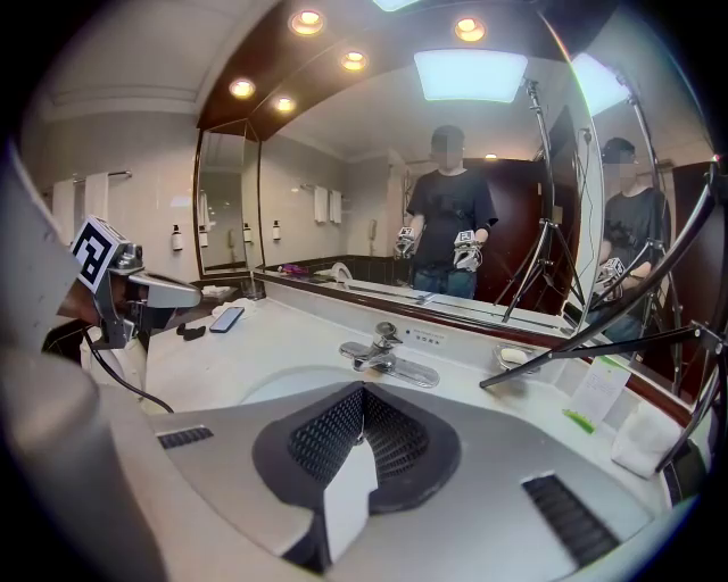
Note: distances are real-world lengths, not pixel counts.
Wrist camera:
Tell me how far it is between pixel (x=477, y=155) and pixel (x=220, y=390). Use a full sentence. Going straight from pixel (x=477, y=155) to pixel (x=220, y=390) covers 222.9 cm.
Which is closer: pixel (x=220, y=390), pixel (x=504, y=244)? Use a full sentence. Of pixel (x=220, y=390) and pixel (x=504, y=244), the shallower in depth is pixel (x=220, y=390).
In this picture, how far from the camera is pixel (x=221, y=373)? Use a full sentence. The z-distance from the camera to pixel (x=221, y=373) is 33.8 cm.
